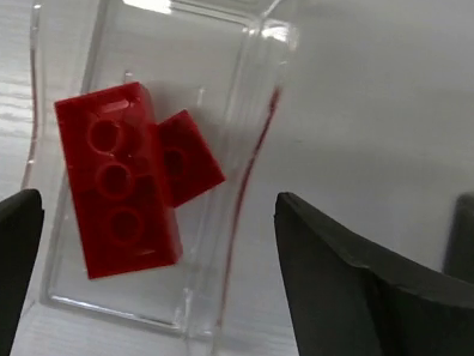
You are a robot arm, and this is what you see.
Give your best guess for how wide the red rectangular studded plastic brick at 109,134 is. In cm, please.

Roughly 3.3 cm.

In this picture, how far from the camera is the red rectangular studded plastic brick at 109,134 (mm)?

About 164 mm from the camera.

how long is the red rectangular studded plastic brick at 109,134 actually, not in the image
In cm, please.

It's 6.3 cm long.

